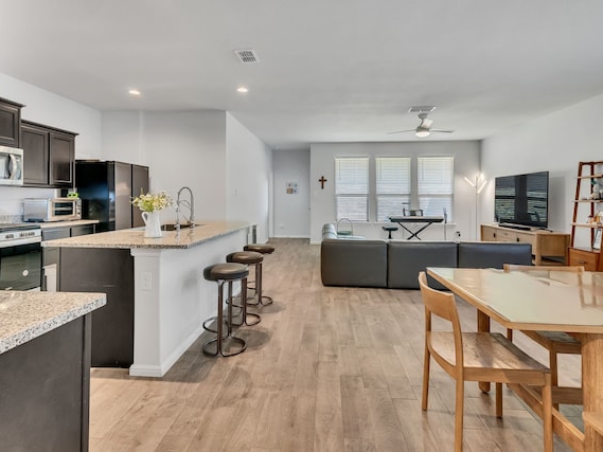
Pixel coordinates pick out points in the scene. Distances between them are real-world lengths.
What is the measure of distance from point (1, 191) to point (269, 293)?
349 cm

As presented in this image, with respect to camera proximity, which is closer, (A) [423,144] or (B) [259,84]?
(B) [259,84]

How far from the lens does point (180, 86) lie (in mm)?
4644

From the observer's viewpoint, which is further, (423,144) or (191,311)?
(423,144)

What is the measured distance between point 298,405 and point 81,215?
4.44 m

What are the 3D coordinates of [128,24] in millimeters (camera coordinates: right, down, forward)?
(-1515, -1765, 3041)

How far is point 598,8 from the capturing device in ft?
9.15

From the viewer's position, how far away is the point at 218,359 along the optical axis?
2710 mm

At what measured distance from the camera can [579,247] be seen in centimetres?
541

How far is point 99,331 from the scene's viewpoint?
2.54 metres

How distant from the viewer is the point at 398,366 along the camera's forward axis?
260 centimetres

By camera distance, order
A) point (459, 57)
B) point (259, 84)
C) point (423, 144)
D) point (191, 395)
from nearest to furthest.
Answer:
point (191, 395) < point (459, 57) < point (259, 84) < point (423, 144)

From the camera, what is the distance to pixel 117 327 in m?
2.53

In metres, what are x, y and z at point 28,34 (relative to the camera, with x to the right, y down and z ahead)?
(-2.55, -1.79, 3.23)

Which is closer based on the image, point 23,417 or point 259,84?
point 23,417

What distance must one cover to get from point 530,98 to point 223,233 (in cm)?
504

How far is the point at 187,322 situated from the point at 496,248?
3.89 metres

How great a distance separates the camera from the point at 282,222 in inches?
439

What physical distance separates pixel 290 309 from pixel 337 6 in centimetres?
295

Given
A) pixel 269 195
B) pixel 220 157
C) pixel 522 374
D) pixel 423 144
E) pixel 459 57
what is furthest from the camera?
pixel 269 195

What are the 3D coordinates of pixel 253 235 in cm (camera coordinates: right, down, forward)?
(-101, 20, 736)

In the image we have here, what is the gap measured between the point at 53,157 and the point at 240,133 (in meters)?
3.24

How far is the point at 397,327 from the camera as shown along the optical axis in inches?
134
